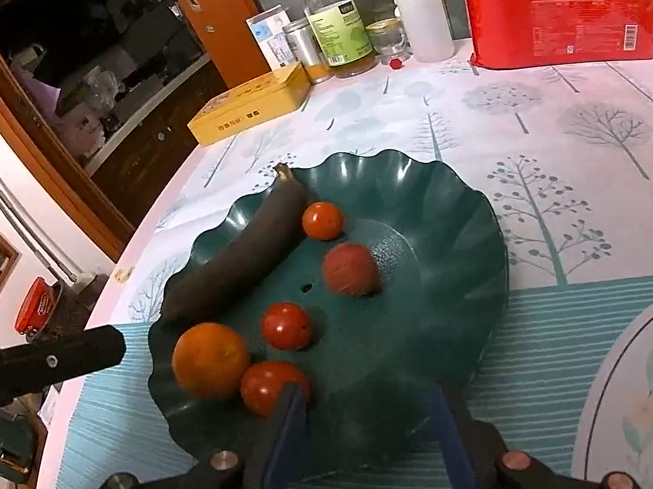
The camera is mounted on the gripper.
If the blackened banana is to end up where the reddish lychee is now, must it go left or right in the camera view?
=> Right.
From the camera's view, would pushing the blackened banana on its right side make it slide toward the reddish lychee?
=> No.
